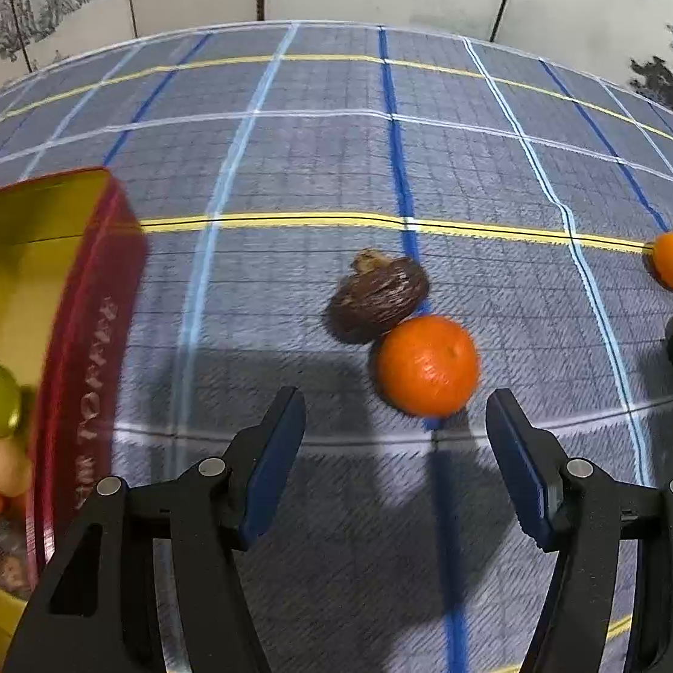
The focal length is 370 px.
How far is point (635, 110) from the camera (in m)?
0.375
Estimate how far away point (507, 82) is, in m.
0.319
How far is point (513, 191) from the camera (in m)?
0.221
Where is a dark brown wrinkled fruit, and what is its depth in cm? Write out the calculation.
Pixel: (384, 290)
Endpoints: (342, 279), (406, 317)
Apparent size = sqrt((406 - 342)**2 + (317 - 279)**2) = 74 px
Actual size ~ 2.7 cm
Depth = focal length * actual size / apparent size = 370 * 2.7 / 74 = 13.5 cm
